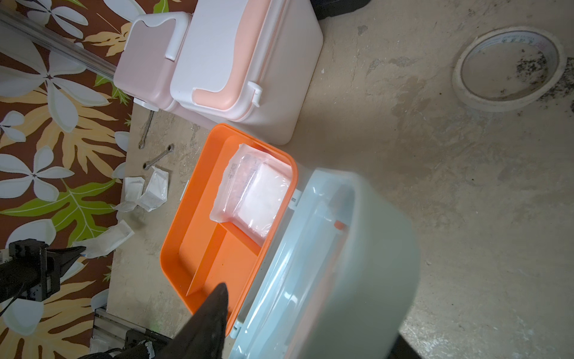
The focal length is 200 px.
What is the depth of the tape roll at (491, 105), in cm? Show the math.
Actual span ≈ 9.4 cm
Edge pixels: (495, 30), (521, 107)
Span in pixels = √((521 - 495)² + (107 - 30)²) = 81 px
Distance from the camera = focal length × actual span / span in pixels = 200 × 9.4 / 81 = 23.2 cm
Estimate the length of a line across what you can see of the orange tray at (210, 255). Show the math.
Actual span ≈ 21.5 cm
Edge pixels: (186, 306), (261, 141)
Span in pixels = √((261 - 186)² + (306 - 141)²) = 181 px
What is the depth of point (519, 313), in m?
0.208
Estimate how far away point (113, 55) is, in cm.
67.2
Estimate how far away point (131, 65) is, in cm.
38.7
